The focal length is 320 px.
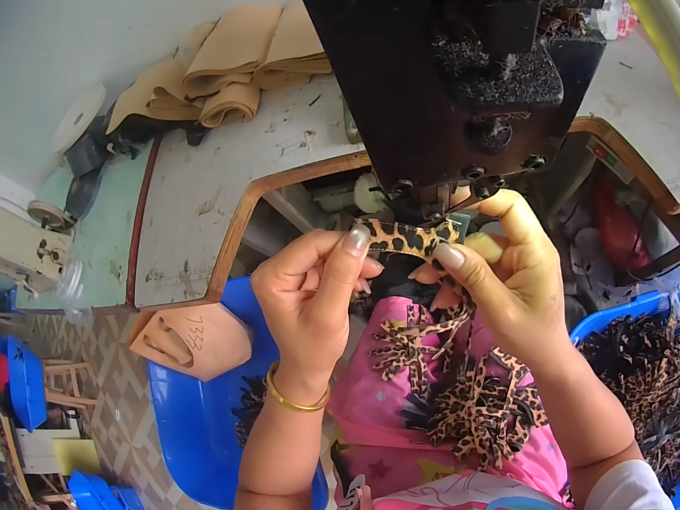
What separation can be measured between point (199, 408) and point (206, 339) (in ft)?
0.877

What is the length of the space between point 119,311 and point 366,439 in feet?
1.515

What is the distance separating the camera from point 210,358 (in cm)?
74.6

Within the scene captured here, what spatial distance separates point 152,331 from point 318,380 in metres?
0.643

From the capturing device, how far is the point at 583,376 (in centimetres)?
17.2

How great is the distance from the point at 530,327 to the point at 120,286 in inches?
22.63

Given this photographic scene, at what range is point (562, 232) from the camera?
83.1 centimetres

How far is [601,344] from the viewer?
1.606 ft

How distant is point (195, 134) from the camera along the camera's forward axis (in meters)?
0.481

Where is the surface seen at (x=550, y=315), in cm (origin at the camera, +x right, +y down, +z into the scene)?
(12.4, 3.8, 15.6)

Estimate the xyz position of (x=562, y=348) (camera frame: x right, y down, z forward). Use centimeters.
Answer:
(14.2, 6.5, 16.4)

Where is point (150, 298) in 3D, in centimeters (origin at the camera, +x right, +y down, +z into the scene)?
(-30.4, 7.0, 43.4)

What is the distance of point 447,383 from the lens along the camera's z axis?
0.449 meters

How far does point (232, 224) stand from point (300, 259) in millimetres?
263

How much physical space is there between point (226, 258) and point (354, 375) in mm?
277

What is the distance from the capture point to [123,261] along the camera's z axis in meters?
0.464

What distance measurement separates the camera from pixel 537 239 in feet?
0.520

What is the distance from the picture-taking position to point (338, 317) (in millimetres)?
184
